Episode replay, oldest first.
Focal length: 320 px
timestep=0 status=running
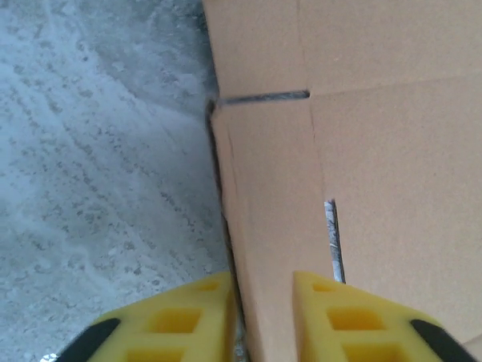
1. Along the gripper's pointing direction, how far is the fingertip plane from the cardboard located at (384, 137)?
Around 9.9 centimetres.
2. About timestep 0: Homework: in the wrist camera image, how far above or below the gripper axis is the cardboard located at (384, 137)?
Up 1.2 centimetres.
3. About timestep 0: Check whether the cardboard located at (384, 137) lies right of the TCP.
Yep.
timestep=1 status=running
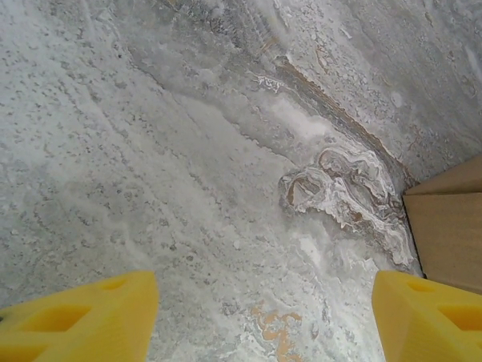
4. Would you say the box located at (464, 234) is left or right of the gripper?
Right.
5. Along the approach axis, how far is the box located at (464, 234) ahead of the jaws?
Around 6.3 centimetres.
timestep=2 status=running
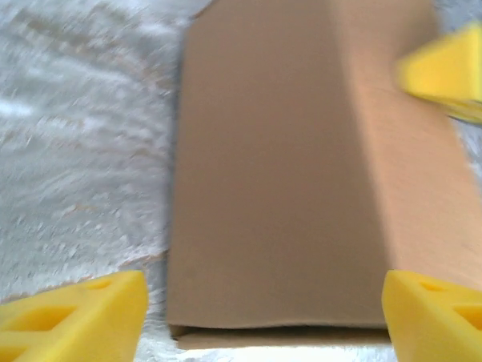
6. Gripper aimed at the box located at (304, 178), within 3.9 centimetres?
Yep.
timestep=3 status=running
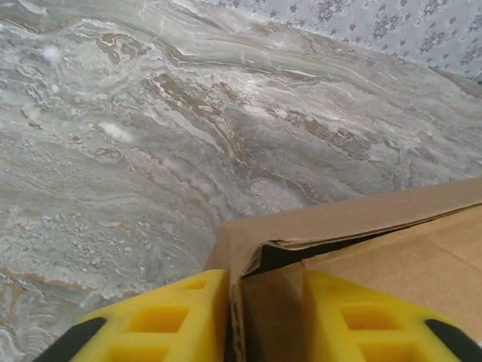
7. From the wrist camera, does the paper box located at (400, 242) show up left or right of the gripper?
Right.
